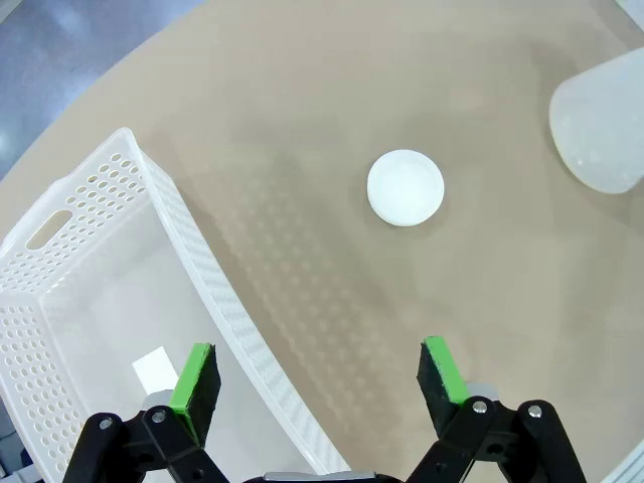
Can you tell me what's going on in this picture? A black gripper with green-tipped fingers is held over a beige surface with a white perforated basket, a small round white object and a translucent white object at the right edge.
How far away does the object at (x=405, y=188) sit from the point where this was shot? 247 mm
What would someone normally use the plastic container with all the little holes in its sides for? Storing or carrying small items
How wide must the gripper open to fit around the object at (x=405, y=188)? 55 mm
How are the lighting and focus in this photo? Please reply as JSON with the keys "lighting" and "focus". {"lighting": "bright, with soft shadows", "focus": "mostly clear, slightly soft"}
